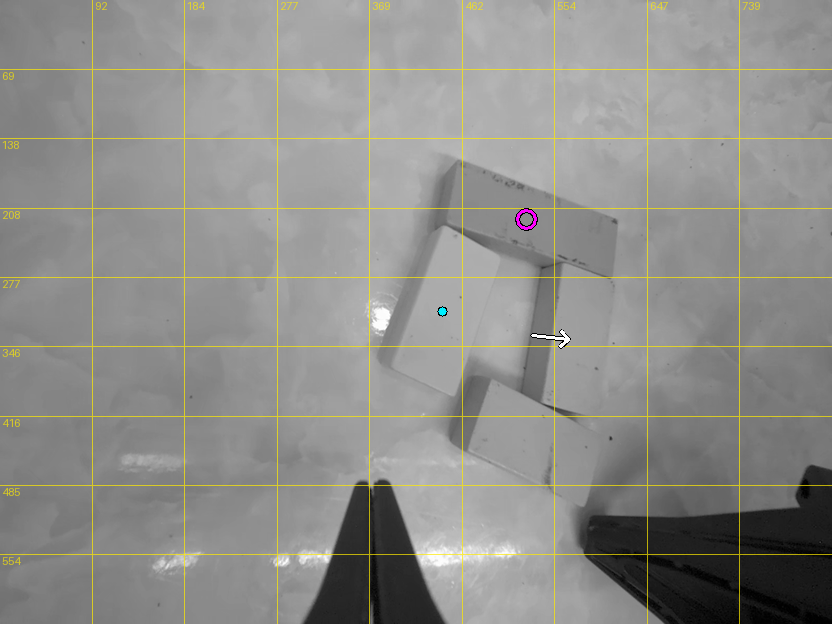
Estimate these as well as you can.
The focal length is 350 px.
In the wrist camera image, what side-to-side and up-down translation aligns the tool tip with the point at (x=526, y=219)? Shift it 68 mm right and 49 mm up.
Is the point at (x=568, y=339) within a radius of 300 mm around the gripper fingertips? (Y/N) Y
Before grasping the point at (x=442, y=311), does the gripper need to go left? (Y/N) N
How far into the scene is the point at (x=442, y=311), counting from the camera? 141 mm or so.
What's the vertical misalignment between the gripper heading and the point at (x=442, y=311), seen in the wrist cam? Move 22 mm up.
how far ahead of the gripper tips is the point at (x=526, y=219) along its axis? 92 mm or so.
